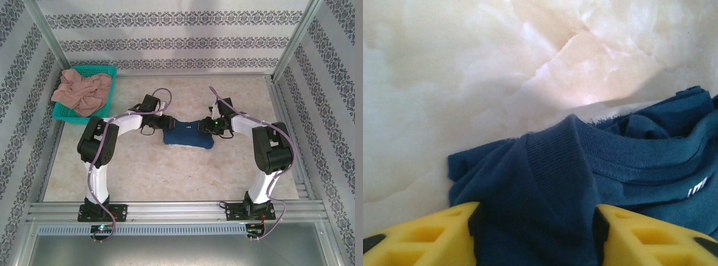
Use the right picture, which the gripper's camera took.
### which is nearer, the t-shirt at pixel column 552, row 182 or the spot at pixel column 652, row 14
the t-shirt at pixel column 552, row 182

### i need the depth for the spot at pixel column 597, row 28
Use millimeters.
151 millimeters

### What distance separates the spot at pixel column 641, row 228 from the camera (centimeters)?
7.0 centimeters

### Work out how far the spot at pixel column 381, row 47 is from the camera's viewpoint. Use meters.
0.092 meters

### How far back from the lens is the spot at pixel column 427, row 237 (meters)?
0.073 meters

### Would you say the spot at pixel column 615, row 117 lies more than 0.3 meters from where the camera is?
nope

